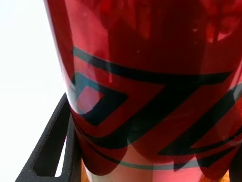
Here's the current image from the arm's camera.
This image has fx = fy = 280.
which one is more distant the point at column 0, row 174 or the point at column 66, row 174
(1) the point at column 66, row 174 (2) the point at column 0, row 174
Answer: 2
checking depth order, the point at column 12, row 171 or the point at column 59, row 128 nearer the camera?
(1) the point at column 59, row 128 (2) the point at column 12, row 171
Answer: 1
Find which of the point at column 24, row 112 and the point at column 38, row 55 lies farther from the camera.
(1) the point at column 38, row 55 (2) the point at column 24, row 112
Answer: 2
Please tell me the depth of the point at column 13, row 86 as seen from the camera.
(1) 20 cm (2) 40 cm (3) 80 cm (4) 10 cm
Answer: 2
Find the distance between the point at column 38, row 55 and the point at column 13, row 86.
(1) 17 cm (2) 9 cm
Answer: 2
